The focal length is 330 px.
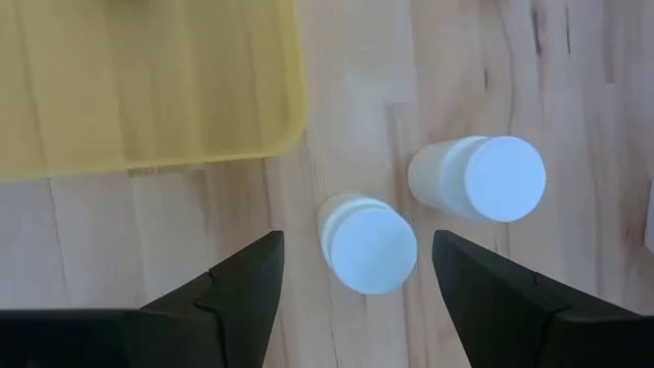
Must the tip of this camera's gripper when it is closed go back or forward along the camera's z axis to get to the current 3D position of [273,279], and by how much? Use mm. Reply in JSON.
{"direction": "back", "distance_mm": 19}

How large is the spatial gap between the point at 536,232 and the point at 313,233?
0.471 feet

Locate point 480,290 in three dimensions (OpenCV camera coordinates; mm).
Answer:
(36, 25, 79)

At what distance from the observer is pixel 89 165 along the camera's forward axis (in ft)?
0.622

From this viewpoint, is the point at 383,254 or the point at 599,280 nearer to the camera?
the point at 383,254

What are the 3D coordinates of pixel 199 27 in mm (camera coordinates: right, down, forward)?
(-74, -92, 190)

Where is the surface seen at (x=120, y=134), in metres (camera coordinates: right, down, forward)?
(-0.120, -0.030, 0.190)

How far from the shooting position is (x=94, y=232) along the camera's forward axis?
0.192m

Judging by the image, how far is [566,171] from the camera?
21.2 centimetres

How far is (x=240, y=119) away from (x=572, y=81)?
0.683 feet

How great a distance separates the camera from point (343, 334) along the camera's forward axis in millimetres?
207

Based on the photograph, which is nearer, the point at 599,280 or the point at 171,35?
the point at 171,35

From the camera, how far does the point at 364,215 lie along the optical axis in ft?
0.436

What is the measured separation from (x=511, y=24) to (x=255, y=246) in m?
0.210

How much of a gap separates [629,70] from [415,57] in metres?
0.140

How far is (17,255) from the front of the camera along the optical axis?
7.46 inches

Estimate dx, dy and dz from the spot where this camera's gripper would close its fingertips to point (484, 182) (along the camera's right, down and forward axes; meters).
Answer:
(0.053, -0.020, 0.026)

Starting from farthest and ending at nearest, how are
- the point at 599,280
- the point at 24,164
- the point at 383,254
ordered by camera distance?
1. the point at 599,280
2. the point at 24,164
3. the point at 383,254

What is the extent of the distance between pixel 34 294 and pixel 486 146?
0.255 m

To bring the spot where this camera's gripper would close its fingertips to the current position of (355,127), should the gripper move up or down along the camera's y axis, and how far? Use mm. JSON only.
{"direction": "up", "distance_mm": 54}

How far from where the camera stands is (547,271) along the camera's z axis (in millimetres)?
215

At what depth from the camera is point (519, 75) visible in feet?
0.676

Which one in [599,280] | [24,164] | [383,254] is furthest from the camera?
[599,280]

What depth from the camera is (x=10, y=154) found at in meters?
0.186

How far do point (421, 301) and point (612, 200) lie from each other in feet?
0.464

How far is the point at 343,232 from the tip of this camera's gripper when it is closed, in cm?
2.4
